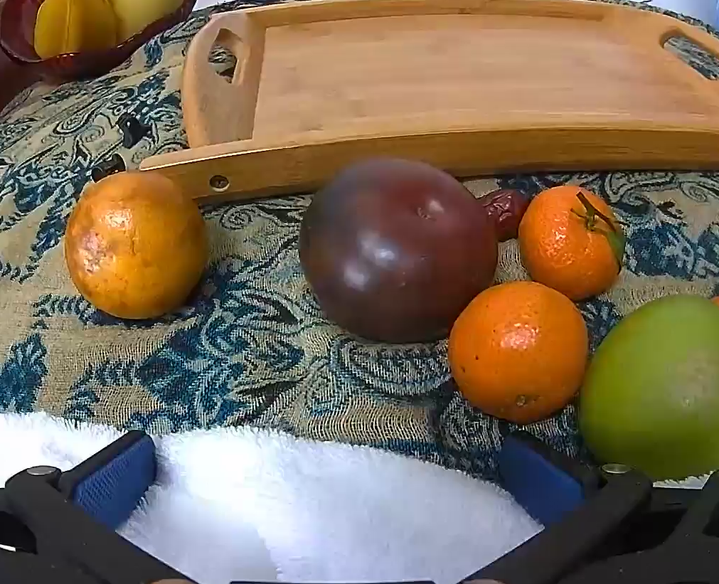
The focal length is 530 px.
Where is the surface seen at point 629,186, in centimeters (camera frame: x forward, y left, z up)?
(22.2, -12.6, 5.0)

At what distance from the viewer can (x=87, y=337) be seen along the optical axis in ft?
0.595

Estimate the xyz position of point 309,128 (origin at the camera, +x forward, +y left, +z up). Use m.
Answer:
(0.253, 0.024, 0.081)

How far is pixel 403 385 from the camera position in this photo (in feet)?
0.518

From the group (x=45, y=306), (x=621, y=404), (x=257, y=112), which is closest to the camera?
(x=621, y=404)

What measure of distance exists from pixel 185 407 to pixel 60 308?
0.257 ft

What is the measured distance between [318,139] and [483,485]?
0.147 m

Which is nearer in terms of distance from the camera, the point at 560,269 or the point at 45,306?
the point at 560,269

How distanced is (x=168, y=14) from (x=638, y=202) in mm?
423

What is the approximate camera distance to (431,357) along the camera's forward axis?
164 millimetres

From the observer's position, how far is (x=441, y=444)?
0.145 m

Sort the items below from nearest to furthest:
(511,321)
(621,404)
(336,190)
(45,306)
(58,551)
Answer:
(58,551) < (621,404) < (511,321) < (336,190) < (45,306)

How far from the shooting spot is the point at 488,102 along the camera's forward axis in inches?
10.54

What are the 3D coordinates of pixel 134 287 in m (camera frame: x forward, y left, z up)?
(0.165, 0.074, 0.002)

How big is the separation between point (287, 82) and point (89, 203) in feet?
0.570

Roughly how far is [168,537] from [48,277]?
0.152 meters

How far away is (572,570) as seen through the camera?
6.5cm

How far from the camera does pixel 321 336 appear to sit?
0.567ft

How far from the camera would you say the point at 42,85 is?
44.3 centimetres

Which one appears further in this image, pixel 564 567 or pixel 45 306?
pixel 45 306

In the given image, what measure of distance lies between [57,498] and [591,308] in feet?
0.575

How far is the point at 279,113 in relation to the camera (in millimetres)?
266

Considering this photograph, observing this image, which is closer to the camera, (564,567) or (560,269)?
(564,567)
